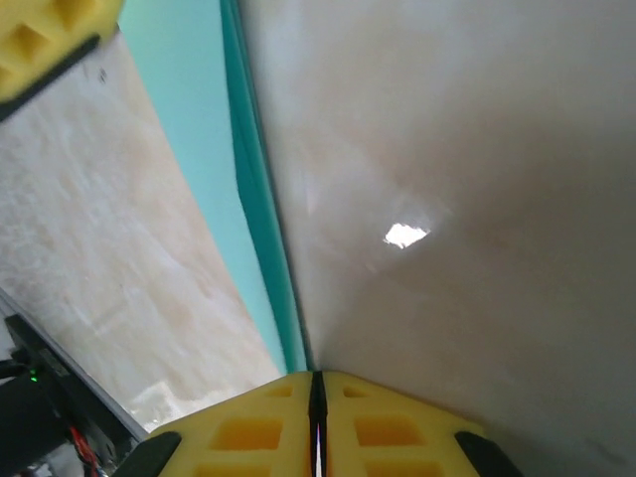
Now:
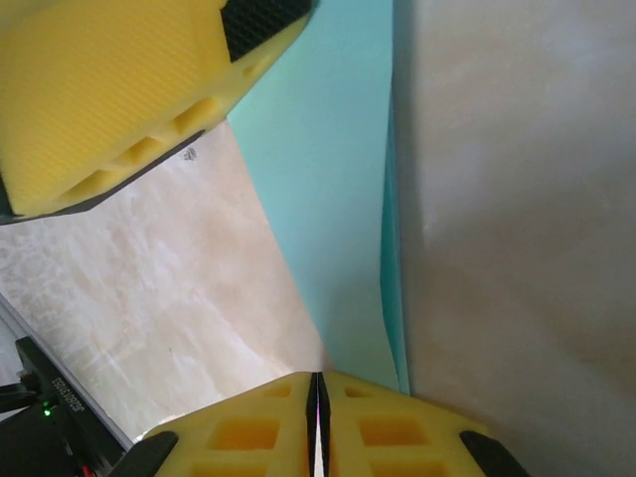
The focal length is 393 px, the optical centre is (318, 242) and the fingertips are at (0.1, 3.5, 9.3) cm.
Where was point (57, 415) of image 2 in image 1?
[43, 381]
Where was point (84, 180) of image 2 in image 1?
out of view
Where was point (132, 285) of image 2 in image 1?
[83, 228]
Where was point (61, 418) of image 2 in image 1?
[47, 383]
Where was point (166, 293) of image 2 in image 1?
[108, 225]
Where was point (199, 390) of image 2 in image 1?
[149, 320]
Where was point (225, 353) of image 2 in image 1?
[160, 274]
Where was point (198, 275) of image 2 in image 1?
[128, 199]
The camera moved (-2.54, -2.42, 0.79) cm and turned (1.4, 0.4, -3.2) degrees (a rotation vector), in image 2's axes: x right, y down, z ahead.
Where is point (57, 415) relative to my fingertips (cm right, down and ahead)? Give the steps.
Same point in image 1: (43, 381)
Lens distortion: small
Without the rotation = (43, 381) rotated by (-1.4, -0.4, 3.2) degrees = (29, 377)
Disparity in y = 377 - 415 = -38 px
Pixels from centre = 377 - 242 = 135 px
Depth = (focal length * move down - pixels from centre * move ahead) / disparity = (393 * (-2.42) - 135 * 0.79) / (-38) = (-951.06 - 106.65) / (-38) = -1057.71 / (-38) = 27.8 cm
Right of the camera ≈ -18.7 cm
Down from the camera ≈ 12.5 cm
From the fingertips = (right, down, depth) - fingertips = (-18.7, 12.5, 27.8) - (0.1, 3.5, 9.3) = (-18.8, 9.0, 18.5) cm
Between the fingers? no
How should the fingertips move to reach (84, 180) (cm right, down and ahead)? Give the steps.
Same point in image 1: out of view, so can't triangulate
Estimated depth ≈ 7.5 cm
Right of the camera = (x - centre x) * depth / focal length = (84 - 318) * 7.5 / 393 = -4.5 cm
Down from the camera = (y - centre y) * depth / focal length = (180 - 242) * 7.5 / 393 = -1.2 cm
From the fingertips = (right, down, depth) - fingertips = (-4.5, -1.2, 7.5) - (0.1, 3.5, 9.3) = (-4.6, -4.7, -1.8) cm
Between the fingers? no
